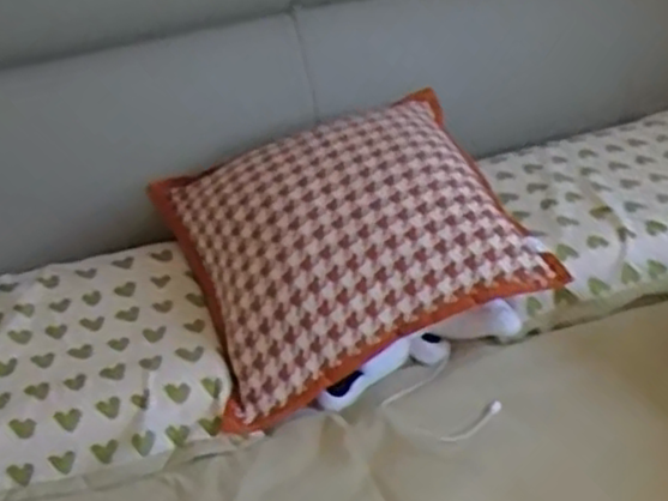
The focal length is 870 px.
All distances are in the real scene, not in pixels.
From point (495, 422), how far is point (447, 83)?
2.383 feet

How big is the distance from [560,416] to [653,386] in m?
0.121

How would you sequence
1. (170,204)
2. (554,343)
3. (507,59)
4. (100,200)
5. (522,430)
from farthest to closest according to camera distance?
(507,59) → (100,200) → (170,204) → (554,343) → (522,430)

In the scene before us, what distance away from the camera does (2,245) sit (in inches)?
53.55

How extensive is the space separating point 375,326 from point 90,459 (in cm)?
36.0

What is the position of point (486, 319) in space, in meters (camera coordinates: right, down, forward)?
(0.185, 0.084, 1.062)

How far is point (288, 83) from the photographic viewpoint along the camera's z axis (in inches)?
54.33

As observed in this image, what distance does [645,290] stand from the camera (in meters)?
1.141

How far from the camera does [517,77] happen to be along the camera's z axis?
1.591 m

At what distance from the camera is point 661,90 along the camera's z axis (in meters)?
1.740

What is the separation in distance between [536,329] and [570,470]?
0.221 meters

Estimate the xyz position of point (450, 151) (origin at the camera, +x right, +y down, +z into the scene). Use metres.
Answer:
(0.158, -0.134, 1.189)

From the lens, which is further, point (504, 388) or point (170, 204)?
point (170, 204)

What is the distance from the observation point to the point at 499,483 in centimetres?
92.3

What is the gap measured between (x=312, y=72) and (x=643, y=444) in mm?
745

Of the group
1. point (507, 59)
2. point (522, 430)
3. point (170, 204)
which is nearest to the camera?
point (522, 430)

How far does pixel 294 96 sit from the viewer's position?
1396 millimetres

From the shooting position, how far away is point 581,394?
3.348 feet

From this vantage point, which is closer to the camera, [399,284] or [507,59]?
[399,284]

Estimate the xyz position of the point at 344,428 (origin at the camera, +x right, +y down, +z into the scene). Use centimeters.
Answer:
(1.3, 20.7, 101.6)

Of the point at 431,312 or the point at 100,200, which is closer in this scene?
the point at 431,312

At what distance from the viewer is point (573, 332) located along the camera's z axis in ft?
3.635

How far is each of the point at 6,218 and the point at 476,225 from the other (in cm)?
71.6
